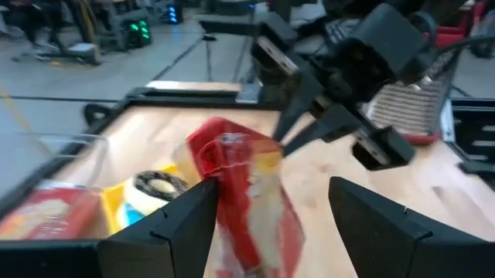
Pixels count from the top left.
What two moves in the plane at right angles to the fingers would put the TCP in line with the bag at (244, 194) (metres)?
0.012 to the left and 0.002 down

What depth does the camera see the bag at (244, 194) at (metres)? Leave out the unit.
0.108

